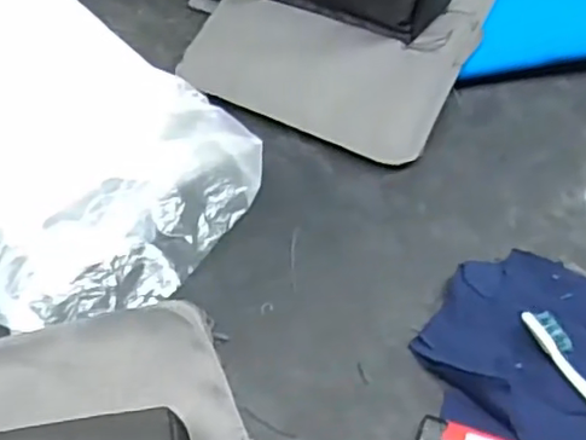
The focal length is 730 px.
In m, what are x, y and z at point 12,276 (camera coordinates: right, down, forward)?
(-0.184, 0.037, 0.476)

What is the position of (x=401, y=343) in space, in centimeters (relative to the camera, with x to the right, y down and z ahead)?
(7.0, 8.0, 47.8)

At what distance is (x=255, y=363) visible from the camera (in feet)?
1.512

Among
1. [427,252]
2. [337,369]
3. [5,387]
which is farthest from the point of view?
[427,252]

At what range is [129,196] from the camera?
505 mm

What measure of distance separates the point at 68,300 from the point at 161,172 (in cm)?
10.9

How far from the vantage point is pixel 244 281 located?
497 mm

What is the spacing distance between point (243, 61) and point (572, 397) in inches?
14.08

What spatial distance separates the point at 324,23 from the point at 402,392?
1.064 feet

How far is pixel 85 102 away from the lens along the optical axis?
0.569m

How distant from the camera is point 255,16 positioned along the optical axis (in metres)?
0.628

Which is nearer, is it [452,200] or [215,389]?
[215,389]

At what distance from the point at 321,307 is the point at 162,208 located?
0.416ft

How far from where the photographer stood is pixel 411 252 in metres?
0.522

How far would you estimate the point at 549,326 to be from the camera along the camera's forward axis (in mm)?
464

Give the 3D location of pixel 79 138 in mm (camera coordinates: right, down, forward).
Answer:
(-161, -61, 543)

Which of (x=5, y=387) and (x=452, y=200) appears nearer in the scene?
(x=5, y=387)

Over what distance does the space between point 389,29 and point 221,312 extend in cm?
28.4

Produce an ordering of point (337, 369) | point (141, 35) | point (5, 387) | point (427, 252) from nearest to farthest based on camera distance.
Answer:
point (5, 387), point (337, 369), point (427, 252), point (141, 35)

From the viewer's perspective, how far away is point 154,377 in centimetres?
43.5

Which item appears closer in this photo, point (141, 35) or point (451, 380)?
point (451, 380)

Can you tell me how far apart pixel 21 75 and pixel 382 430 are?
0.396 meters

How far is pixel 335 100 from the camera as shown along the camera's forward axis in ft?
1.924
